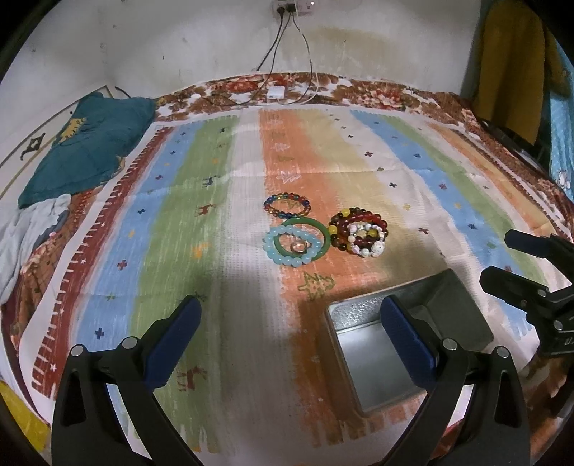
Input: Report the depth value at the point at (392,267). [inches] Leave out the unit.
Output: 10.2
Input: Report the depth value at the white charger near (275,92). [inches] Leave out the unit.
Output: 30.2
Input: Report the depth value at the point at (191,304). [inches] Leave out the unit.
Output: 3.8
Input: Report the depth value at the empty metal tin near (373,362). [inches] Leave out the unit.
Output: 7.0
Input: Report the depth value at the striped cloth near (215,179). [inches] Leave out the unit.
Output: 15.1
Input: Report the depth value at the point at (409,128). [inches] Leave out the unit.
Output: 24.4
